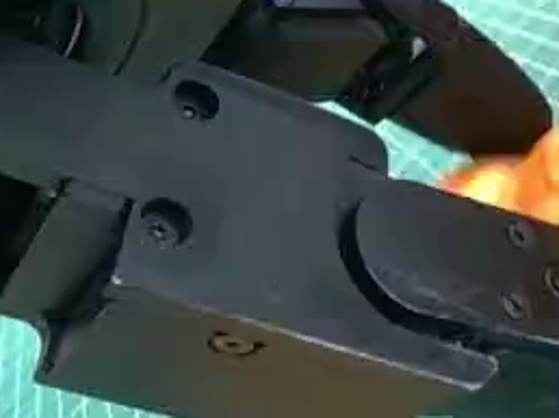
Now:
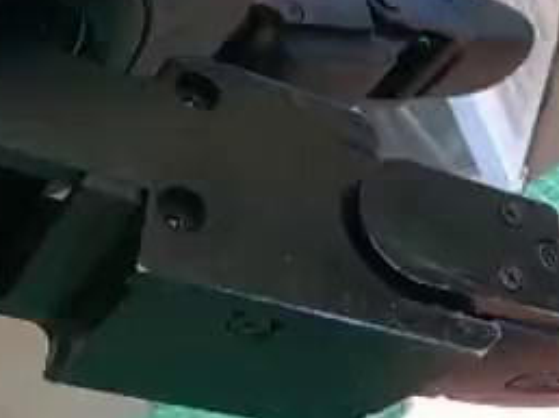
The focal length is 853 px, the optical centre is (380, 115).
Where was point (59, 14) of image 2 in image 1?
on the gripper
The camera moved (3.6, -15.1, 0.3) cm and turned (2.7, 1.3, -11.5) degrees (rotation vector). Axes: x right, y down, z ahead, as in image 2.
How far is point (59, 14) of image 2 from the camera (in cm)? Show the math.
Match in image 1: it moves with the camera, so can't triangulate
Depth by eye: about 6.7 cm
